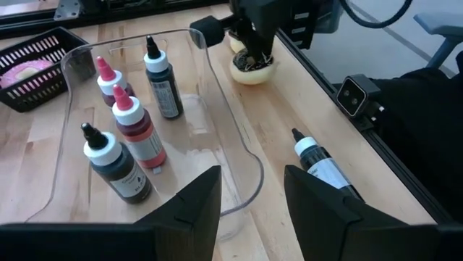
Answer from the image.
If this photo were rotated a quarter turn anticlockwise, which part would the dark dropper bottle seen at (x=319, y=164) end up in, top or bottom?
top
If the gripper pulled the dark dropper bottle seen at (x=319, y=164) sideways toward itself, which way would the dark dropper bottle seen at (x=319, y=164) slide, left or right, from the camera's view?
left
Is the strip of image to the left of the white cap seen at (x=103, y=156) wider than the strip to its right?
no
